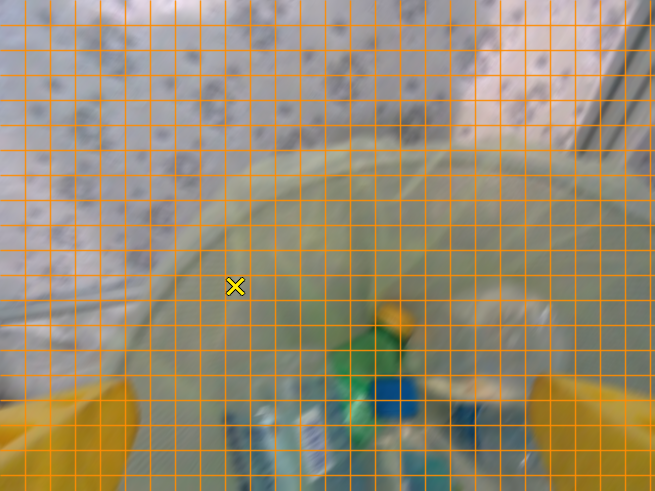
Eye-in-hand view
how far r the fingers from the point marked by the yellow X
The gap is 13.0 cm.
